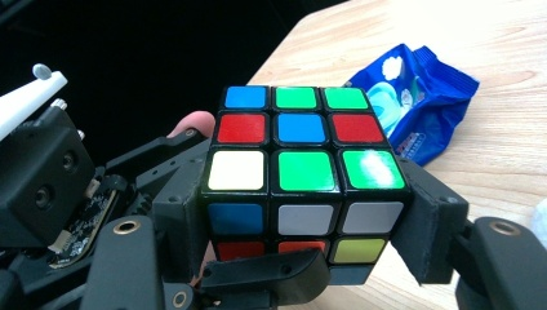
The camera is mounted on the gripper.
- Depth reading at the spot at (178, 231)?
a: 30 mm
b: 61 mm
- b
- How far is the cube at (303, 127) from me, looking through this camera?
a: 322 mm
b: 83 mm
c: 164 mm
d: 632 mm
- b
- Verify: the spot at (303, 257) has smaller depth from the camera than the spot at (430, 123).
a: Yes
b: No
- a
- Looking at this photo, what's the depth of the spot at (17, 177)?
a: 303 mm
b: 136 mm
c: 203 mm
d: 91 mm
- d
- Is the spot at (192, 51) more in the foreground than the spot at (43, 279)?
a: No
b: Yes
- a
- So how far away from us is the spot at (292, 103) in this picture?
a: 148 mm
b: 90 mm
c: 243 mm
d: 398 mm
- b
